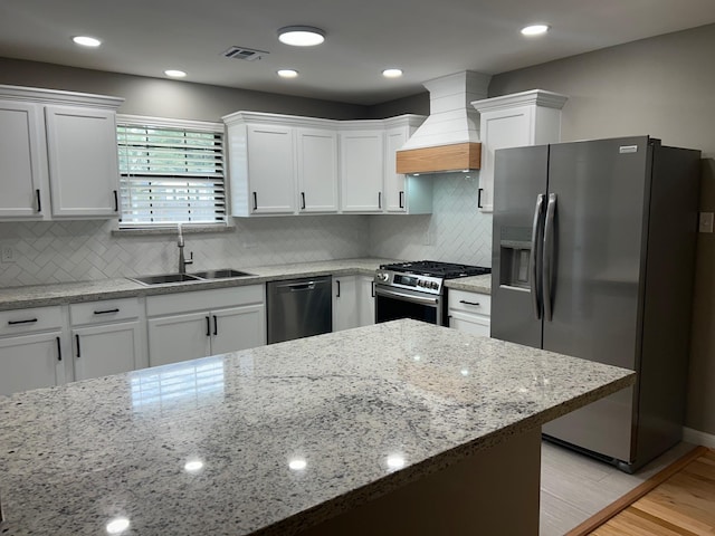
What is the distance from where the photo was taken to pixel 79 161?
11.5ft

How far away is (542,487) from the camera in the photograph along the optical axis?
8.92 ft

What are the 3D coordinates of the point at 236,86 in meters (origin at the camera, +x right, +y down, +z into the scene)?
(-1.01, -1.51, 4.40)

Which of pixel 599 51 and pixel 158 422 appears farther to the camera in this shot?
pixel 599 51

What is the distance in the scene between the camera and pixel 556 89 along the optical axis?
3.67 m

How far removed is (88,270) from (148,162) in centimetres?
95

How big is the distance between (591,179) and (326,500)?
96.8 inches

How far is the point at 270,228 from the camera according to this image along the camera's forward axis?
4.78 m

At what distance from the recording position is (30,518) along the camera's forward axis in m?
0.88

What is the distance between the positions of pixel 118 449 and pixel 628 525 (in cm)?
231

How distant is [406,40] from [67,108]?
2.21 metres

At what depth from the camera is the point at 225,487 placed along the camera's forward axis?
98cm

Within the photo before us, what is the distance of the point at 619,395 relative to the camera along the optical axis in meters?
2.83

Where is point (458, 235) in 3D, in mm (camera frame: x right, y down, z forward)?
(855, -279, 4469)

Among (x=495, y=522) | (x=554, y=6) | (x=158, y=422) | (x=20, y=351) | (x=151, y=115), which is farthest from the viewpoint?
(x=151, y=115)

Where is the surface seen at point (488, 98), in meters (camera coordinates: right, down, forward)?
(0.99, -1.27, 3.98)

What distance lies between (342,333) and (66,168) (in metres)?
2.44

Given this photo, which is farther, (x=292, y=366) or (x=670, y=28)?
(x=670, y=28)

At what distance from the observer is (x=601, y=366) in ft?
5.51

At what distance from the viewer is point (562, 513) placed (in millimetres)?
2516

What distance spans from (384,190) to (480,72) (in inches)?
49.6

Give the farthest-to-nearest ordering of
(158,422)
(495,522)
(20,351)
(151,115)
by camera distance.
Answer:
(151,115)
(20,351)
(495,522)
(158,422)

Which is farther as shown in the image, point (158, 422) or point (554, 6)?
point (554, 6)
